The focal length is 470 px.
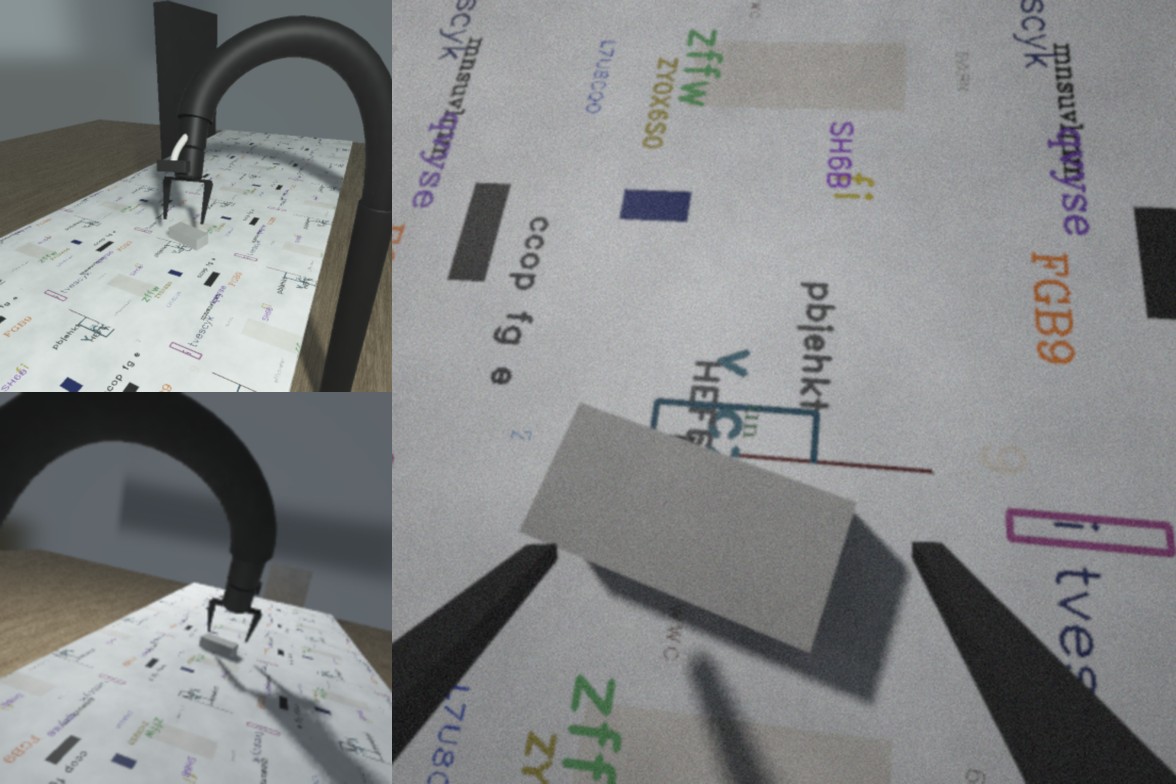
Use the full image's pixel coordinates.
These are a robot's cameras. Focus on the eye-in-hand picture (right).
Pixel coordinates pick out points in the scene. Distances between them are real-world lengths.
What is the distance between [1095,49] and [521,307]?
0.240m

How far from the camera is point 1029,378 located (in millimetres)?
152

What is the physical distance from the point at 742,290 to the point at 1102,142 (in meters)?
0.143

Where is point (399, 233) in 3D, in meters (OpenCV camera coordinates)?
(-0.148, -0.061, 0.175)

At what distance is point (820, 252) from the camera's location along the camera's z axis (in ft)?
0.546

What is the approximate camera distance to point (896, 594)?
0.136 m

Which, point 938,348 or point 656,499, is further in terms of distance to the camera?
point 938,348

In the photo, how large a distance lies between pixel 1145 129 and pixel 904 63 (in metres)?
0.092

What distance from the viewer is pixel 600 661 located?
0.134 metres

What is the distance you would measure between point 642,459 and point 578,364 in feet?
0.180

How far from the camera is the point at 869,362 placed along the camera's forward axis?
155 mm

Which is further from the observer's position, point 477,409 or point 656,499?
point 477,409

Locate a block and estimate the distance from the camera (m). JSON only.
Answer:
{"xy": [693, 523], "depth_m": 0.120}

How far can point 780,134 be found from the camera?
18.0 centimetres

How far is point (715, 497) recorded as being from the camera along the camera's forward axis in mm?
121

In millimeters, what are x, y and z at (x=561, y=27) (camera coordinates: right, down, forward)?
(-97, -158, 199)

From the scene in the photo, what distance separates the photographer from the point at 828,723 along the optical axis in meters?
0.128
